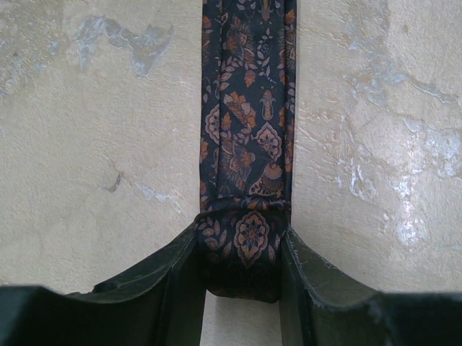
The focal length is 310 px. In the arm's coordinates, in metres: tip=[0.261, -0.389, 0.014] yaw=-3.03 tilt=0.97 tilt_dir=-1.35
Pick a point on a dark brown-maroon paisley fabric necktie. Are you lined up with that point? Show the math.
Dark brown-maroon paisley fabric necktie: at (247, 25)
Where the gripper would land if lowered vertically: (243, 225)
Error right in the image ≈ 0.001 m
Error up in the image ≈ 0.104 m
Image right, in the arm's axes = (cos(yaw), sin(yaw)) = (cos(-3.03), sin(-3.03)) = (-0.994, -0.111)
Image up, in the arm's axes = (-sin(yaw), cos(yaw)) = (0.111, -0.994)
Move = error right * image right + error up * image up = 0.001 * (-0.994, -0.111) + 0.104 * (0.111, -0.994) = (0.011, -0.103) m
Target = tip + move = (0.261, -0.389) + (0.011, -0.103) = (0.272, -0.492) m
Length of the move = sqrt(0.011^2 + (-0.103)^2) = 0.104 m
Lined up (within 0.02 m)? 0.104 >= 0.02, so no
